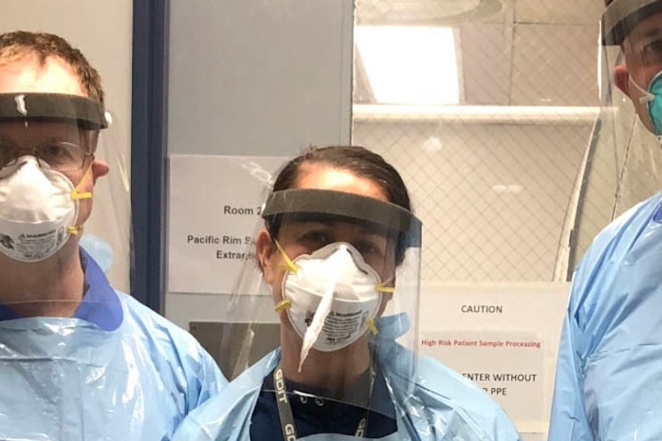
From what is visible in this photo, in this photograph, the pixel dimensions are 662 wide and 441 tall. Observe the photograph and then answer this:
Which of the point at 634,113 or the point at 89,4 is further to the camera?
the point at 89,4

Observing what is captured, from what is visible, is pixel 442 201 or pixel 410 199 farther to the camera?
pixel 442 201

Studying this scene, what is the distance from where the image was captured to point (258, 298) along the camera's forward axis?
1459mm

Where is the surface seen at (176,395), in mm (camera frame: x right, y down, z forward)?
(-234, 266, 1468)

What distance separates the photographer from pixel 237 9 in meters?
2.27

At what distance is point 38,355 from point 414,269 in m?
0.57

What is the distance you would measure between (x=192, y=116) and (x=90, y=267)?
82 centimetres

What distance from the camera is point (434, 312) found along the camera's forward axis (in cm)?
216

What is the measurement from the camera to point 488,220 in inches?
88.1

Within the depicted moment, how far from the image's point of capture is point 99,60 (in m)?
2.22

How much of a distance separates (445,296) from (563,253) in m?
0.30

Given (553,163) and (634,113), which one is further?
(553,163)

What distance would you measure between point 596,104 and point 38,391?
139 cm

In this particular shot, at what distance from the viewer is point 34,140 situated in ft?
4.51

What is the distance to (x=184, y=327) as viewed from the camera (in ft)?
7.21

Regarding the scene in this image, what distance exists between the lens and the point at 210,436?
1346 mm

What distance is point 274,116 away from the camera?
2.24 m

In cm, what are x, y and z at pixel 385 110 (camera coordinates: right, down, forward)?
(13, -26, 226)

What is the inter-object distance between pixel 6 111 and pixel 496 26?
1.27 m

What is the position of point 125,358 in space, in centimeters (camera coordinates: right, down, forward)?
(-30, 21, 144)

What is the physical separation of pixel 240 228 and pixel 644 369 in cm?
111
